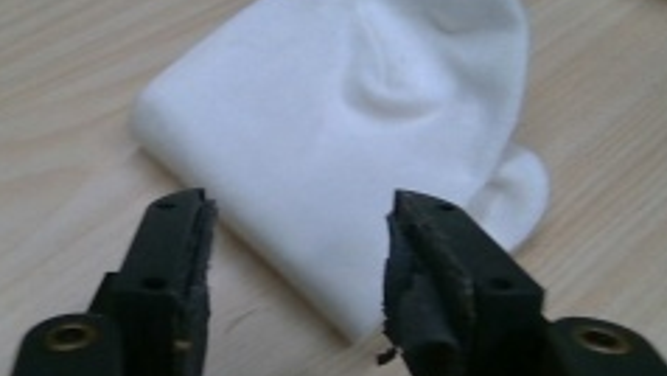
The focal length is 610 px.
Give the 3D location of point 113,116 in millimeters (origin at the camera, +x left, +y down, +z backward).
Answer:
(63, -21, -169)

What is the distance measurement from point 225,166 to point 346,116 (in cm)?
3.2

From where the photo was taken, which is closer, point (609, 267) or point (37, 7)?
point (609, 267)

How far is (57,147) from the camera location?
0.160 metres

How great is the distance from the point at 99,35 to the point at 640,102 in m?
0.171

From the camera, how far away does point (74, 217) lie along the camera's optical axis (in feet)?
0.489

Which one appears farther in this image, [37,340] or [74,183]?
[74,183]

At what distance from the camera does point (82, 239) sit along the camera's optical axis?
0.146 metres

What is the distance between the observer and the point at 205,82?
0.151m

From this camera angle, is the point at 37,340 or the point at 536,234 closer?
the point at 37,340

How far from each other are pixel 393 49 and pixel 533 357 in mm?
112

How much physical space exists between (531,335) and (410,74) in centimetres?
10.5

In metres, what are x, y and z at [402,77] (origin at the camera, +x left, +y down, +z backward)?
(-0.018, -0.030, -0.169)

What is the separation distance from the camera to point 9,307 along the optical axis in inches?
5.24

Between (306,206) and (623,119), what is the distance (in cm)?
11.3

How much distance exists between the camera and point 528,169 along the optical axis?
0.564ft

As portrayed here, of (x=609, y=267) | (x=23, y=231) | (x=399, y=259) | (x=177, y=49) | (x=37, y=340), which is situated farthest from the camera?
(x=177, y=49)

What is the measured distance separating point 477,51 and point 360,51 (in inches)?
1.29

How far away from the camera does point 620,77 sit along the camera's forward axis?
0.691 ft

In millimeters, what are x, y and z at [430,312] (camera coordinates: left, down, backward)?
(-13, 17, -83)

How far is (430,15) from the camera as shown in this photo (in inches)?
6.92

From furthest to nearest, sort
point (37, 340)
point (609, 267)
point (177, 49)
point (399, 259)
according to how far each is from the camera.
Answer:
1. point (177, 49)
2. point (609, 267)
3. point (399, 259)
4. point (37, 340)

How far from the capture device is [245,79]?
0.495 feet
